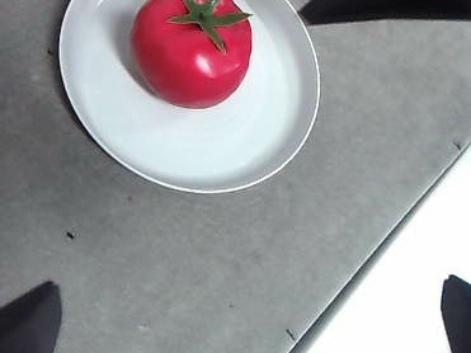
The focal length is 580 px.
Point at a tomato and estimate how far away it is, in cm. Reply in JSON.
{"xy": [192, 41], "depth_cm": 35.8}
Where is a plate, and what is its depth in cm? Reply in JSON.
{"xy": [258, 149], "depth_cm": 41.7}
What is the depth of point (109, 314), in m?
0.35
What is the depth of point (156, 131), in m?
0.39
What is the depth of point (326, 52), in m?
0.47
